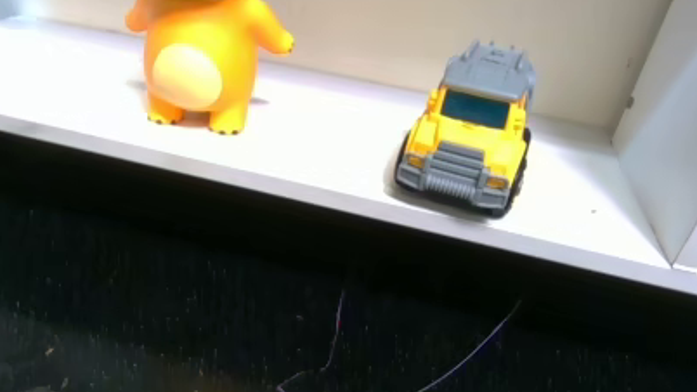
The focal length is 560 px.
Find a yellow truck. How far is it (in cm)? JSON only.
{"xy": [465, 146], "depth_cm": 27.2}
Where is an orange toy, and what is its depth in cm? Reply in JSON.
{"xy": [207, 21], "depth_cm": 30.4}
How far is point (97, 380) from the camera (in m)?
0.292
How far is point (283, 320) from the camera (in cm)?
34.7
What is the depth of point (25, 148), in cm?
48.6
